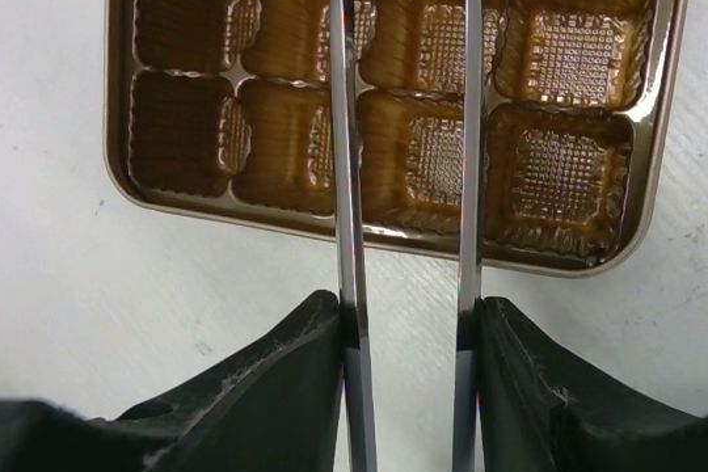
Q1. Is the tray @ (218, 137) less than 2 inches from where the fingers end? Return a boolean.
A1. False

